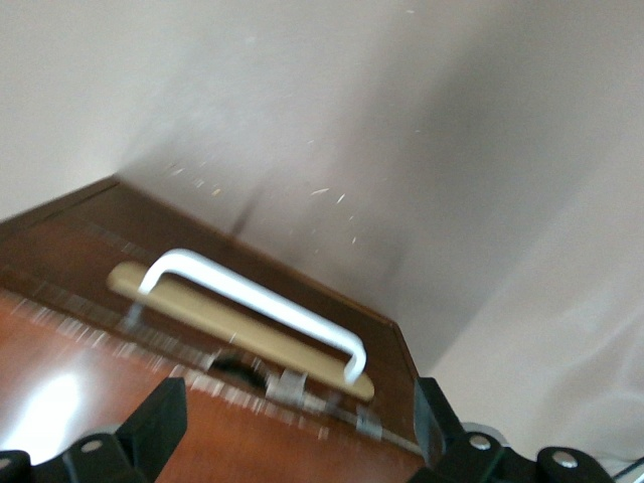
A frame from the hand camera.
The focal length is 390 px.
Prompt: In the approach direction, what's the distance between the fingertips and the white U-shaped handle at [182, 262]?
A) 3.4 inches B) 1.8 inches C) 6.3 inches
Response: A

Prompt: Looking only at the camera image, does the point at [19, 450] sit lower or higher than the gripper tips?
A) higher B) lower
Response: B

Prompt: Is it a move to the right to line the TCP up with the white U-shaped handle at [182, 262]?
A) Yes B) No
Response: B

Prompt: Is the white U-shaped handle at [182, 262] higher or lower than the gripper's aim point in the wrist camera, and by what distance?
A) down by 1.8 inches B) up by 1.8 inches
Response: B

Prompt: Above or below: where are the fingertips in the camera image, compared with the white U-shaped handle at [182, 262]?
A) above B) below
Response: B

